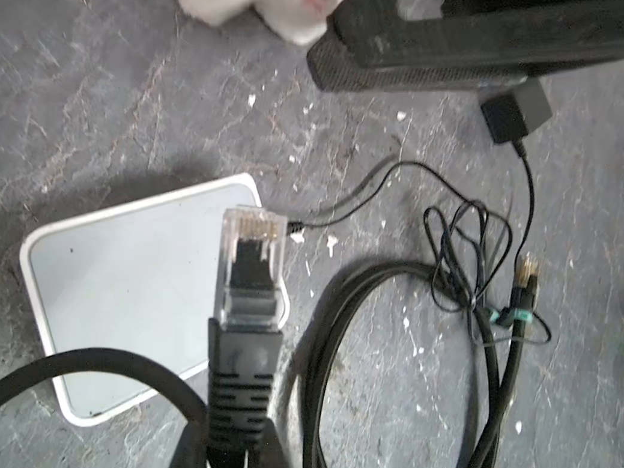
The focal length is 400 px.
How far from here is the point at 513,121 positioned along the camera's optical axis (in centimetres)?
35.4

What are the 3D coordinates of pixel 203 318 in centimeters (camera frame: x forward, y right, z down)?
(16.4, -4.6, 3.3)

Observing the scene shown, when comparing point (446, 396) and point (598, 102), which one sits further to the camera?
point (598, 102)

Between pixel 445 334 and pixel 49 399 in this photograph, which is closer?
pixel 49 399

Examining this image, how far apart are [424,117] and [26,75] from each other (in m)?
0.261

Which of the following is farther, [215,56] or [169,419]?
[215,56]

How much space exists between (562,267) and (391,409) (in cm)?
23.7

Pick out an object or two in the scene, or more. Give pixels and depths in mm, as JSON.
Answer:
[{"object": "white switch", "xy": [129, 300], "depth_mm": 145}]

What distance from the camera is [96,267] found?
0.139 meters

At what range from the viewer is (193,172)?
0.632 ft

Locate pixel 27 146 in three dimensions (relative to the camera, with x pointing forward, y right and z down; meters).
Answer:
(0.146, -0.118, -0.034)

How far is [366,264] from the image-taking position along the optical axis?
260 millimetres

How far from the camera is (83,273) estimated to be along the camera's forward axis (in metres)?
0.136

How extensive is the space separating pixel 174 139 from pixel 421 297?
0.187 metres

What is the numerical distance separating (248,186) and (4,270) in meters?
0.108

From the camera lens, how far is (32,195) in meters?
0.145

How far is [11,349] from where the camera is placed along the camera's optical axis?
0.444ft

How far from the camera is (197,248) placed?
16.6 cm
